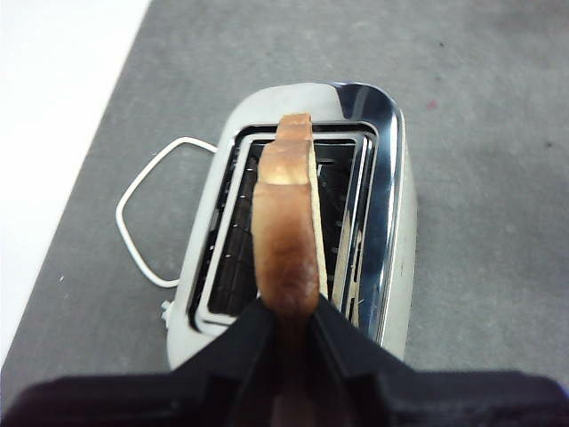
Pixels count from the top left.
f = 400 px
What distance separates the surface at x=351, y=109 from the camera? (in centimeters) around 30.7 centimeters
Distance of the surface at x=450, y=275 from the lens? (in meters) around 0.414 meters
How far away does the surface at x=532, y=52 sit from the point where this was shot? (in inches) around 18.5 inches
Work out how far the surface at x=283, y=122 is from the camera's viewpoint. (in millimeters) around 156 millimeters
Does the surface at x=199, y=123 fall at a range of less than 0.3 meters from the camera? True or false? false
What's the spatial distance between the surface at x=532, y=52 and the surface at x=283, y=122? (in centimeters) around 44.8 centimeters
